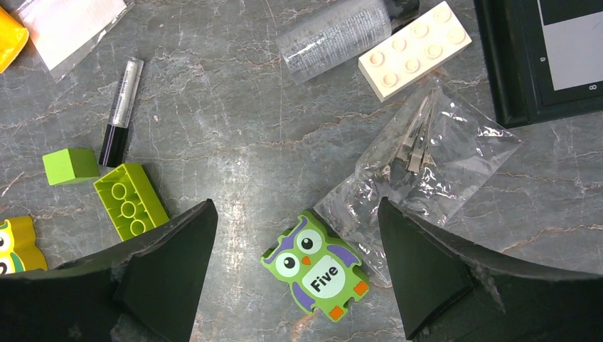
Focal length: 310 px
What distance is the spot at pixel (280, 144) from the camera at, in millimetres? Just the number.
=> 232
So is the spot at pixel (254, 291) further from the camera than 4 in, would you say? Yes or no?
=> yes
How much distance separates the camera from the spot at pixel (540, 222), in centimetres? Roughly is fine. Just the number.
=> 20
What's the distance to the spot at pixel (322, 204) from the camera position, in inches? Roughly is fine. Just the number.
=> 9
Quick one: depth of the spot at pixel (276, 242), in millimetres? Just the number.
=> 236
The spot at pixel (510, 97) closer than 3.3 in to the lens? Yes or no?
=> no
